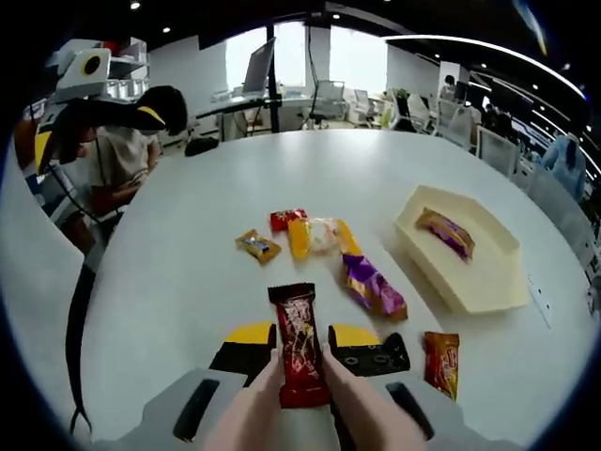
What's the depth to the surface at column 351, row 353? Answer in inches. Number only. 3
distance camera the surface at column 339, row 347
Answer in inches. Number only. 3
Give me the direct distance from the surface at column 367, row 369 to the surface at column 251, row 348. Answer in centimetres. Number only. 5
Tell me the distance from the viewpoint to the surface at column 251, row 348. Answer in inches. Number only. 3
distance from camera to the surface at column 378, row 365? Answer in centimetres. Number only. 6
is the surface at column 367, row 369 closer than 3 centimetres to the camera No.
